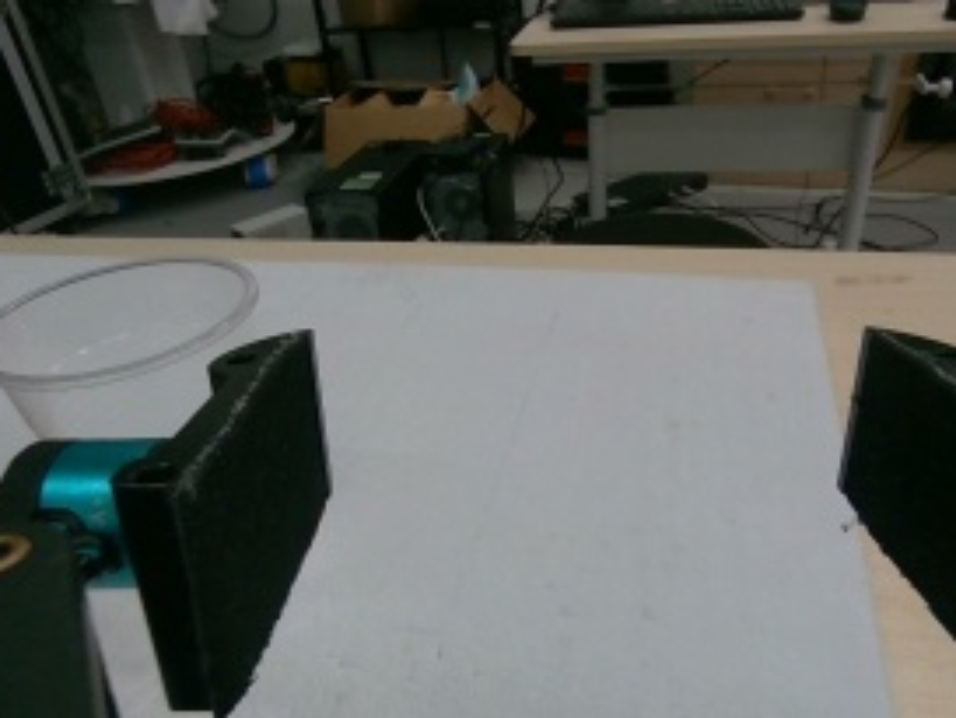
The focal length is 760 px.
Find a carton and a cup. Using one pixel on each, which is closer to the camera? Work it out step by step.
Carton: at (383, 113), depth ≈ 250.9 cm
Cup: at (96, 348), depth ≈ 22.0 cm
Compare the depths: 22.0 < 250.9
Closer: cup
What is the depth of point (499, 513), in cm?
26.5
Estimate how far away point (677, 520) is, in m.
0.257
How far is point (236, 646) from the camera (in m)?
0.083
